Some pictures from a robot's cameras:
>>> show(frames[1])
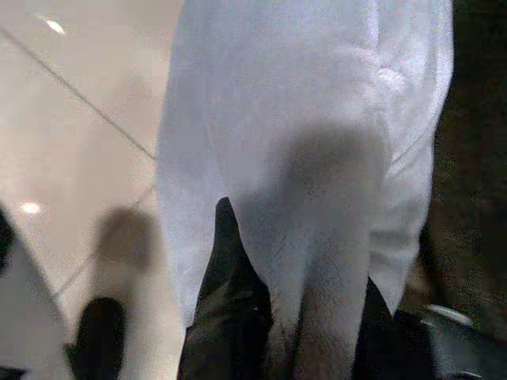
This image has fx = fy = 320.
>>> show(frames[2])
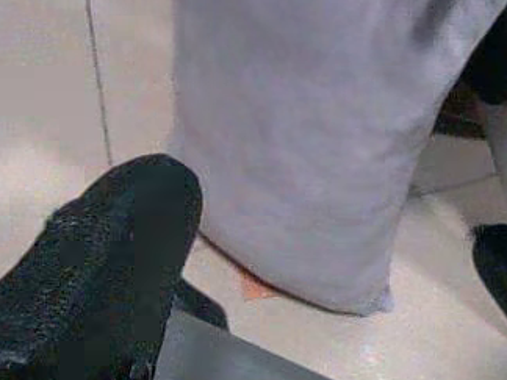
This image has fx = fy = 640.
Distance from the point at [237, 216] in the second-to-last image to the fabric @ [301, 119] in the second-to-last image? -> 0.024 metres.
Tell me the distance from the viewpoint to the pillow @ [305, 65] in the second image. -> 0.435 metres.
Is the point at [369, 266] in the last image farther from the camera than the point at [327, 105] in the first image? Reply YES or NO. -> YES.
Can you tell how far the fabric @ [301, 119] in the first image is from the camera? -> 0.066 metres.
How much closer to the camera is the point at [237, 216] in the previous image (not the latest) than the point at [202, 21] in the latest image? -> 0.407 metres.
